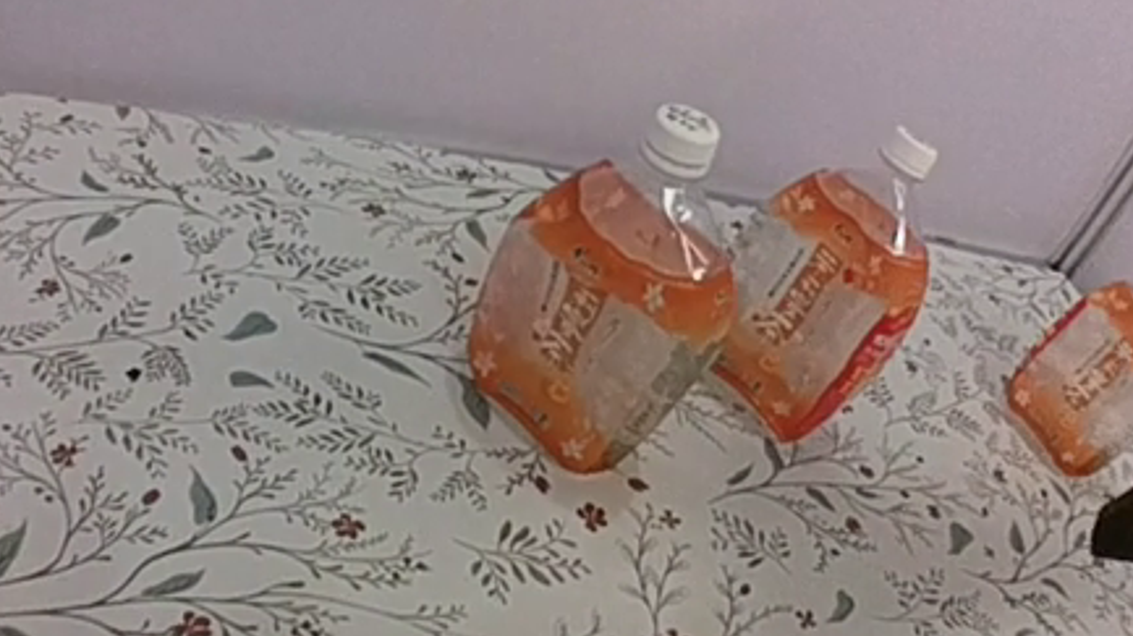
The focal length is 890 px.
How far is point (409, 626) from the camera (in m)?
0.371
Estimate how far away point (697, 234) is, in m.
0.388
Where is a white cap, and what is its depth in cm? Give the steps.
Pixel: (681, 145)
Edge pixels: (652, 126), (712, 156)
Apparent size = sqrt((712 - 652)^2 + (156 - 126)^2) = 67 px
True size ≈ 2.9 cm
Distance from the camera = focal length * true size / apparent size = 890 * 2.9 / 67 = 38.5 cm
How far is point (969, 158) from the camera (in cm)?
83.2
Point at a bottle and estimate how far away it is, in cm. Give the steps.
Pixel: (605, 310)
Edge pixels: (538, 202), (709, 359)
Apparent size = sqrt((709 - 538)^2 + (359 - 202)^2) = 232 px
True size ≈ 10.9 cm
Distance from the camera = focal length * true size / apparent size = 890 * 10.9 / 232 = 41.8 cm
